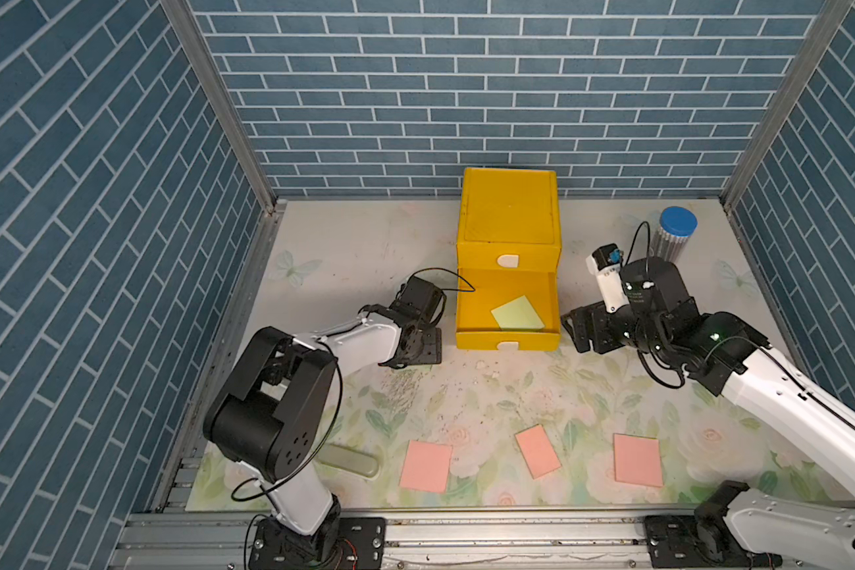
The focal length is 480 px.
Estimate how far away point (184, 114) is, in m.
0.927
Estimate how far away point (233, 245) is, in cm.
112.1
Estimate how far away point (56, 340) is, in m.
0.639
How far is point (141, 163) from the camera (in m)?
0.808
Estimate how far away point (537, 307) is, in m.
0.939
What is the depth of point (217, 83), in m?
0.992
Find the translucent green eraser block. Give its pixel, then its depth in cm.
(365, 465), 80.0 cm
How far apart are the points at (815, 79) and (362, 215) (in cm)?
103.3
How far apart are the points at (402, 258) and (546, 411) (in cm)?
46.8
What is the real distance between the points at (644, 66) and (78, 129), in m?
0.973
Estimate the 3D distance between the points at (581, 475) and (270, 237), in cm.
87.7
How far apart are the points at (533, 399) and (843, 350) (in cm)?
57.7
